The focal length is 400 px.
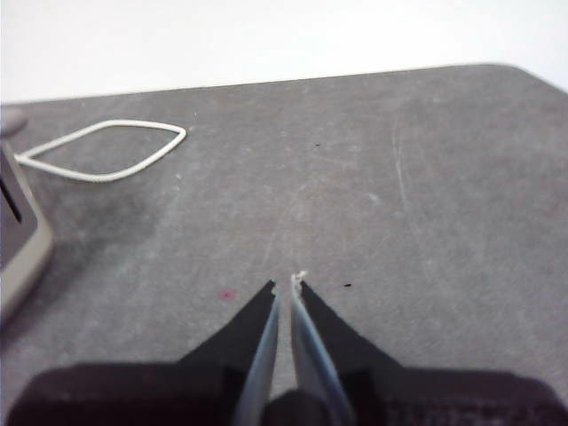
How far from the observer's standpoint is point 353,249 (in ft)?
1.05

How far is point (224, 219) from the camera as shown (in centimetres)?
37.1

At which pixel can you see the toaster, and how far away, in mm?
[18,240], 279 mm

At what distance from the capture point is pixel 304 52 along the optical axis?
68.8 cm

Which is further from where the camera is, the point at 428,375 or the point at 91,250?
the point at 91,250

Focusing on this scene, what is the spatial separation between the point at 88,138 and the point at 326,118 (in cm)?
33.0

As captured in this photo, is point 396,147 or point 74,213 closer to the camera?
point 74,213

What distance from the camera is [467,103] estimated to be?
0.57 meters

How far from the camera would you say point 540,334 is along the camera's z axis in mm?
245

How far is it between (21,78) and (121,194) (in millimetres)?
455

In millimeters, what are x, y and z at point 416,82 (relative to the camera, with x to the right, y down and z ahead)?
(207, -213, 661)

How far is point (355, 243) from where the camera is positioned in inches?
12.91

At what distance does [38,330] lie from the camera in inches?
10.82

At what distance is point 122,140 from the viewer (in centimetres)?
54.1

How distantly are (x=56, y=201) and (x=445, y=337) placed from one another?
39.0 cm

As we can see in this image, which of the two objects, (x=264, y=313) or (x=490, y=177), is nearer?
(x=264, y=313)

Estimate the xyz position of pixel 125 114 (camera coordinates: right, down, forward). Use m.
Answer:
(-0.258, -0.153, 0.628)

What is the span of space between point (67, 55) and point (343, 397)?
780 millimetres
